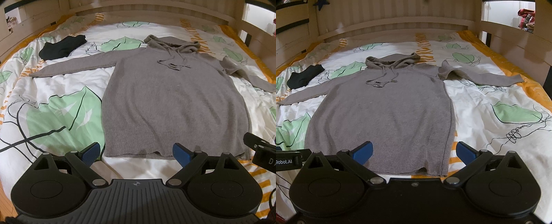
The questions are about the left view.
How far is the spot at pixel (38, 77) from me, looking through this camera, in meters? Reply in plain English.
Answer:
Approximately 0.421 m.
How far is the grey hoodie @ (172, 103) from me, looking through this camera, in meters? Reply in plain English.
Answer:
Approximately 0.294 m.
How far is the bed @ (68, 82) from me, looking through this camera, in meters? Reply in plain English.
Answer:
Approximately 0.377 m.
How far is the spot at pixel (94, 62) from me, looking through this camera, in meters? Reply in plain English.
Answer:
Approximately 0.440 m.
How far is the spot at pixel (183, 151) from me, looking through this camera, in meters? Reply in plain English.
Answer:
Approximately 0.110 m.
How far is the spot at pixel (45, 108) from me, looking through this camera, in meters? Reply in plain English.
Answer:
Approximately 0.237 m.
